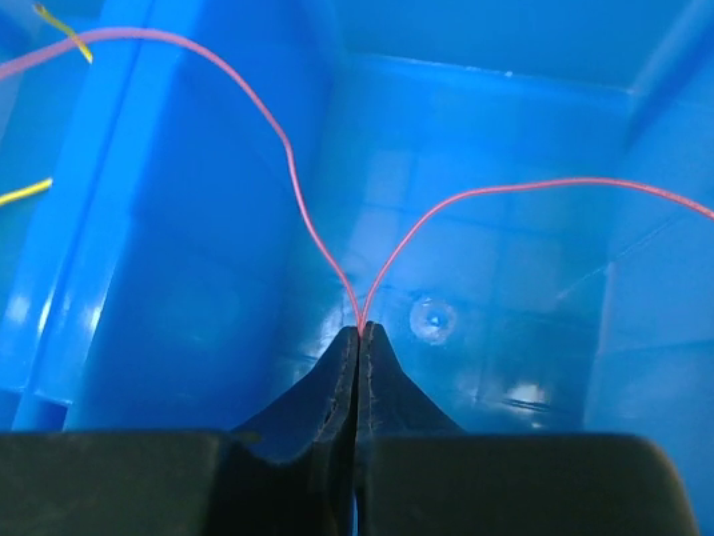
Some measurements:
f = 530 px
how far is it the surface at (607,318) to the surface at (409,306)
3.0 inches
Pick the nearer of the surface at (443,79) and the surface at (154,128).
The surface at (154,128)
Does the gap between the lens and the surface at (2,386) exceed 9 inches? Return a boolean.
False
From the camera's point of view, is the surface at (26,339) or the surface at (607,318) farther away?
The surface at (607,318)
